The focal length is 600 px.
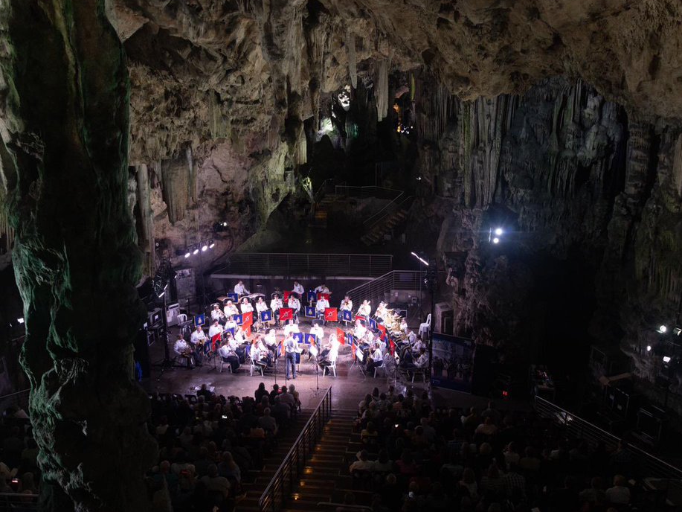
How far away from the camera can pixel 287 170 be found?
64.6 ft

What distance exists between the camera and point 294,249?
22.5 m

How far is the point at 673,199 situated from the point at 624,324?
329cm

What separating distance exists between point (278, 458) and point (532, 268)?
10.6 meters

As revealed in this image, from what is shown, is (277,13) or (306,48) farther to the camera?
(306,48)

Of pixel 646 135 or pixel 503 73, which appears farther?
pixel 646 135

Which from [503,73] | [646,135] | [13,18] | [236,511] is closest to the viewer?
[13,18]

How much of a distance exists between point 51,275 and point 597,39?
22.4 feet

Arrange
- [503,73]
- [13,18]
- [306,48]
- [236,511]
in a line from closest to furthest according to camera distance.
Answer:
[13,18] < [236,511] < [503,73] < [306,48]

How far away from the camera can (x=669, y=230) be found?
41.1ft

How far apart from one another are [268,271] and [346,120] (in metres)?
11.8

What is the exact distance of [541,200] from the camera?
683 inches

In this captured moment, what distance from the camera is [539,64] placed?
30.2 feet

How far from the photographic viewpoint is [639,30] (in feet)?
22.4

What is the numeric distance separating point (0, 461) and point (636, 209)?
45.8 ft

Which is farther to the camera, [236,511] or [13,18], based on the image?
[236,511]

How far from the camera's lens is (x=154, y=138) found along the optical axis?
12877 mm

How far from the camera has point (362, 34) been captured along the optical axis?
11.5 m

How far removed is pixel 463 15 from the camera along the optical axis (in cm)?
812

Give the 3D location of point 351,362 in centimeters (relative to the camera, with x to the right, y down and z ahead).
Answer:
(27, 279, 1565)

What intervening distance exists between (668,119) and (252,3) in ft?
21.1

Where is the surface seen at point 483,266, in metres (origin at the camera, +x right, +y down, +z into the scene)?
(3.86, 0.27, 16.36)

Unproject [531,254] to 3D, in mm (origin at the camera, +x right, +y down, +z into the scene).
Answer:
(5509, -55, 17553)
